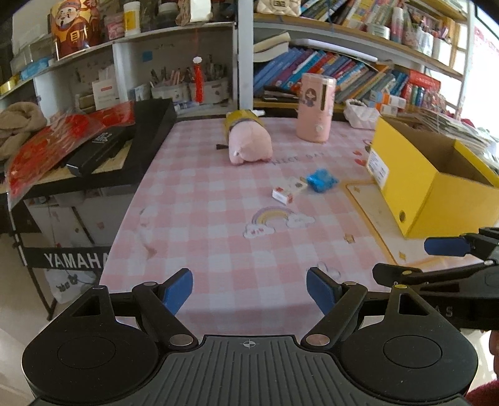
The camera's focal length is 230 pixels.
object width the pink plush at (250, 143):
79 millimeters
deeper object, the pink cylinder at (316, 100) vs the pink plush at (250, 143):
The pink cylinder
